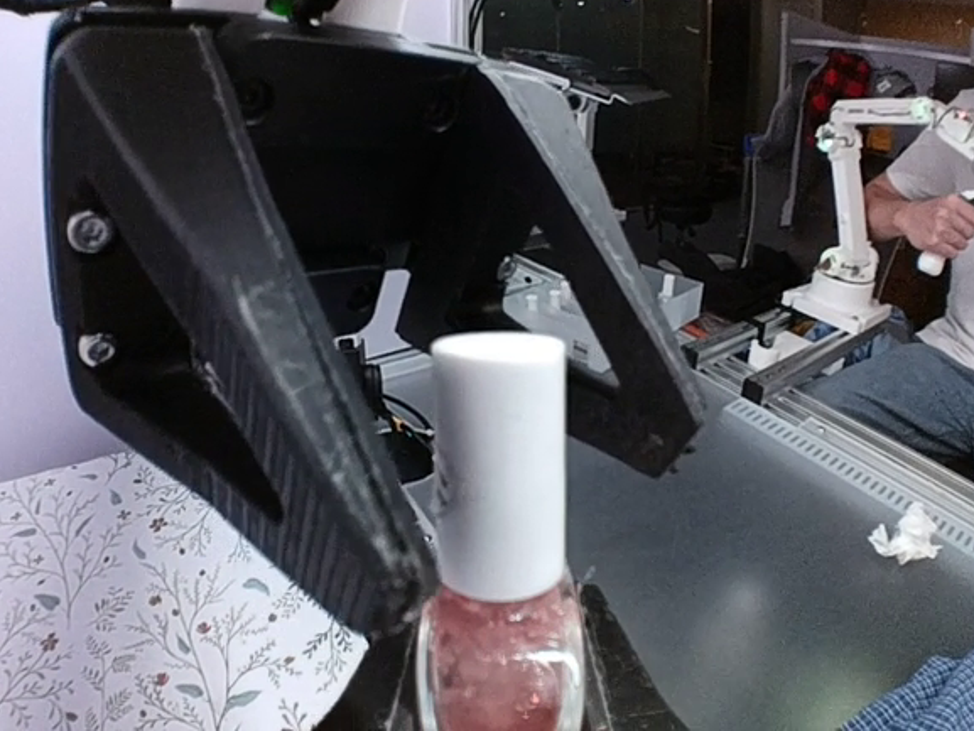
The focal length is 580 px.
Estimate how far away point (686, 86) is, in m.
3.82
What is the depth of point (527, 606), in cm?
6.3
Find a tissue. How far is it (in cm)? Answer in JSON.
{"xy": [910, 544], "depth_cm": 38.8}
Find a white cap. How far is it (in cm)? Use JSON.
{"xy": [500, 380], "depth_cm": 6.0}
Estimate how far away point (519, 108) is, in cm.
10.6
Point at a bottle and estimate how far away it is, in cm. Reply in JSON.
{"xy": [500, 664], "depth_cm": 6.0}
